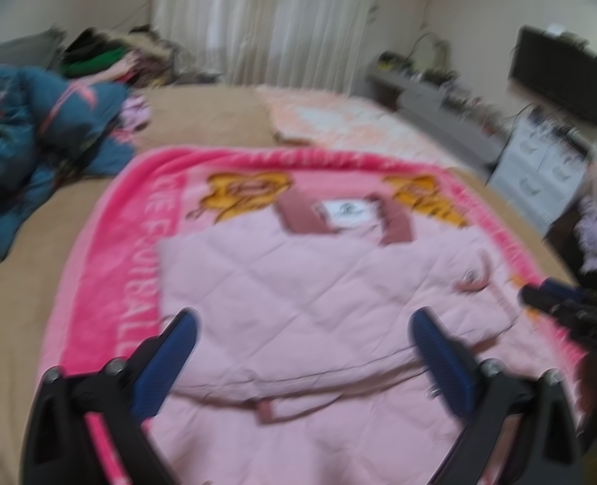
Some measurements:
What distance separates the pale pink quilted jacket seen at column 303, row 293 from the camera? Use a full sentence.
From the lens, the pale pink quilted jacket seen at column 303, row 293 is about 24.0 cm away.
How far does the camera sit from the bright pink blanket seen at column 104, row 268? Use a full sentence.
The distance from the camera to the bright pink blanket seen at column 104, row 268 comes out to 30.3 cm.
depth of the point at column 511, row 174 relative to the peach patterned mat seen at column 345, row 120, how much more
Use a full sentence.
The camera's distance to the point at column 511, row 174 is greater than its distance to the peach patterned mat seen at column 345, row 120 by 15.7 cm.
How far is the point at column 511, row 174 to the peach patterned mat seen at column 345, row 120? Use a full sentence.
The distance of the point at column 511, row 174 from the peach patterned mat seen at column 345, row 120 is about 111.0 cm.
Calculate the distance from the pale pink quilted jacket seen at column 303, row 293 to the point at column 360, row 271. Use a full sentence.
Taking depth into account, the pale pink quilted jacket seen at column 303, row 293 and the point at column 360, row 271 are 7.0 cm apart.
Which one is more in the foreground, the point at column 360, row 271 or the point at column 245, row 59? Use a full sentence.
Depth-wise, of the point at column 360, row 271 and the point at column 245, row 59, the nearer is the point at column 360, row 271.
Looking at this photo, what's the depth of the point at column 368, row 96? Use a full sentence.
The camera is separated from the point at column 368, row 96 by 256.8 cm.
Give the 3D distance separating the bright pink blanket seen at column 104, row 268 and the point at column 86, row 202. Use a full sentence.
In the real scene, the bright pink blanket seen at column 104, row 268 and the point at column 86, row 202 are separated by 22.4 cm, point to point.
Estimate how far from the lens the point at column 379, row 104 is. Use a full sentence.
The camera sees the point at column 379, row 104 at a depth of 254.6 cm.
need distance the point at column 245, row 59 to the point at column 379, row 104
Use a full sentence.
Between the point at column 245, row 59 and the point at column 379, row 104, the distance is 153.5 cm.
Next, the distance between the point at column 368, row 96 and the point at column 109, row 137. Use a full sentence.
The estimated distance from the point at column 109, row 137 to the point at column 368, row 96 is 280.8 cm.
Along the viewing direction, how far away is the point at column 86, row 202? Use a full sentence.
Seen from the camera, the point at column 86, row 202 lies at a depth of 40.5 cm.
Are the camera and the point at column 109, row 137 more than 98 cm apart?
no
